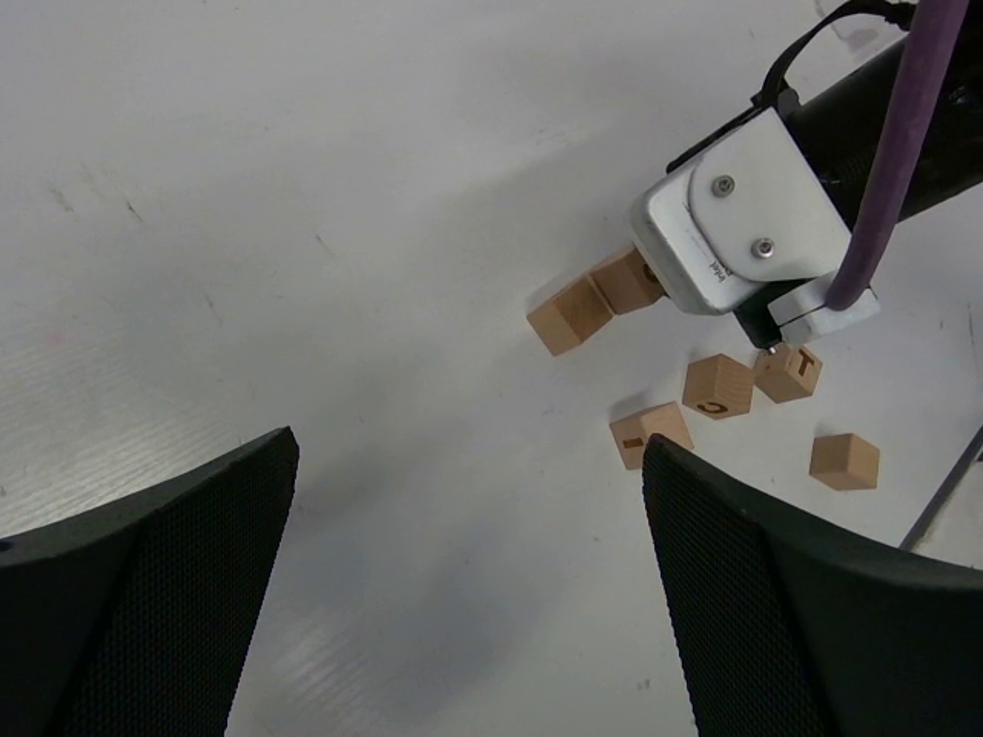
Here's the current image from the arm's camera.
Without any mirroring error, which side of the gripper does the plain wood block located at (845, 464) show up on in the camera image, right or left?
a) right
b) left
a
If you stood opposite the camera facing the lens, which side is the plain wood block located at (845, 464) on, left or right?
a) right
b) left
b
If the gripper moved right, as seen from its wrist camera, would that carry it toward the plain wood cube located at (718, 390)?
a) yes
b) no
a
